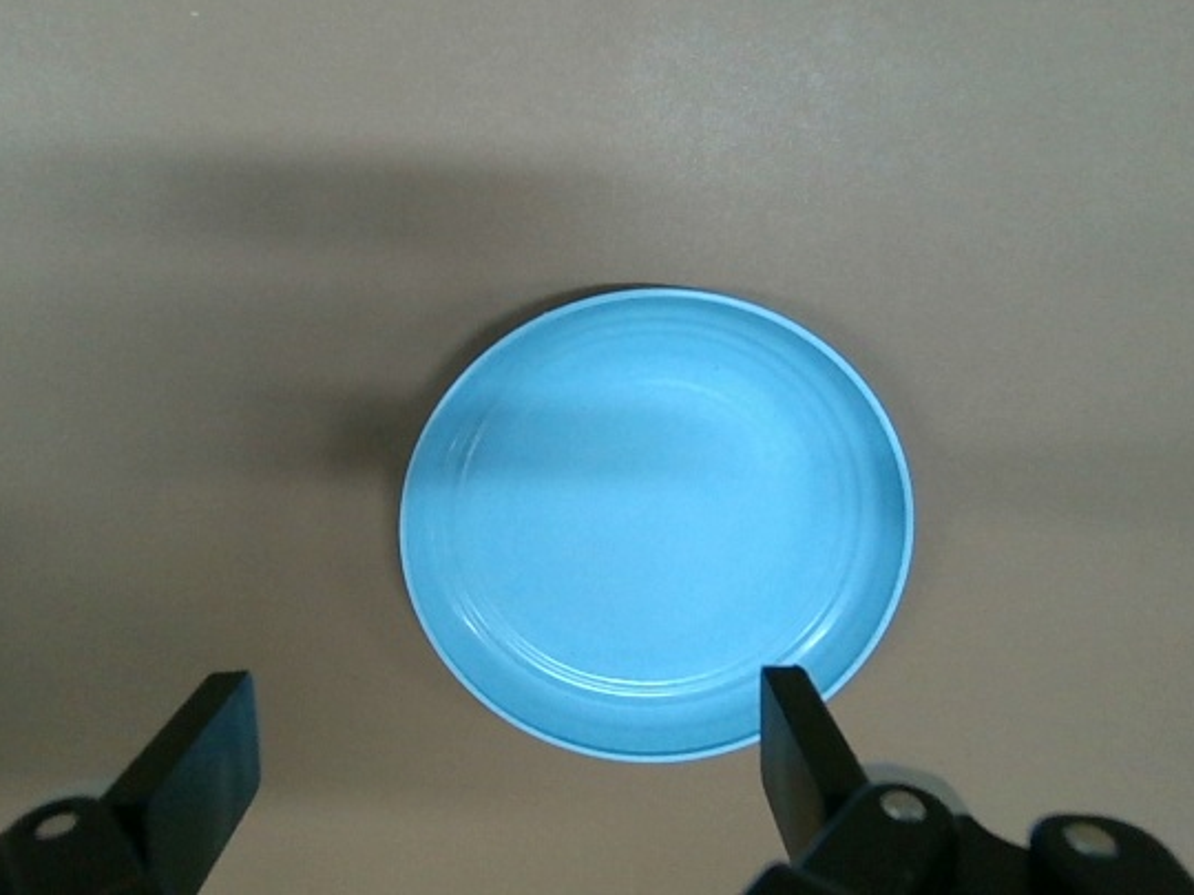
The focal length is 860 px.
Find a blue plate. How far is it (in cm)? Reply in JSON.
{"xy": [657, 507], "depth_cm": 34.5}
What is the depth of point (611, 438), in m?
0.338
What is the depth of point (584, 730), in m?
0.354
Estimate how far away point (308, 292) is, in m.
0.331
